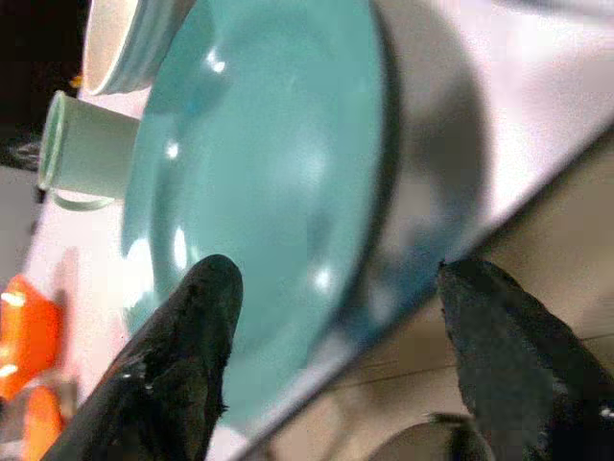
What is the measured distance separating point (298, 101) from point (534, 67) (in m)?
0.094

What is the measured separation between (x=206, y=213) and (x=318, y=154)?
9.4 cm

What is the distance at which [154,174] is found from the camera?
263 mm

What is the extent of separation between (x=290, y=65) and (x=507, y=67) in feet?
0.315

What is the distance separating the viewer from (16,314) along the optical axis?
1.578 ft

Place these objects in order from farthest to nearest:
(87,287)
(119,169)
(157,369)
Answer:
(87,287) > (119,169) > (157,369)

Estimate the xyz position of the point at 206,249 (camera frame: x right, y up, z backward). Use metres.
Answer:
(-0.056, -0.012, -0.223)

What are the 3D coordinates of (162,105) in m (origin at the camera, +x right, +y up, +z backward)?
(-0.091, 0.079, -0.251)

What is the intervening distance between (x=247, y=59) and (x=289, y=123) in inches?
2.11

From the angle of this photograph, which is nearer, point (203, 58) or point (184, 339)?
point (184, 339)

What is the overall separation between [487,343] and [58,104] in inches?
13.61

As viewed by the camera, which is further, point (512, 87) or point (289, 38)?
point (289, 38)

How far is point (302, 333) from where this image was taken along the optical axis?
5.29 inches

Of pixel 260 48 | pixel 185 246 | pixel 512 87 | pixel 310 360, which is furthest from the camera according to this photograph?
pixel 185 246

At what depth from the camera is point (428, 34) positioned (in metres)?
0.134

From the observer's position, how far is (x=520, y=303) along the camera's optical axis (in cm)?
7.4

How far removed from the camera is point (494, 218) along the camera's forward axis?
0.371ft

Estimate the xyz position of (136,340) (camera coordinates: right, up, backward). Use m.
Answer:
(-0.029, -0.020, -0.068)

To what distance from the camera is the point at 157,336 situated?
0.068m

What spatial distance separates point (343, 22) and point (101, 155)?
0.800 ft

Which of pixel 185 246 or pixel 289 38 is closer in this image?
pixel 289 38

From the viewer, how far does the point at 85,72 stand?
315mm

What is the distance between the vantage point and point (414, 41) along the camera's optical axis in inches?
5.42
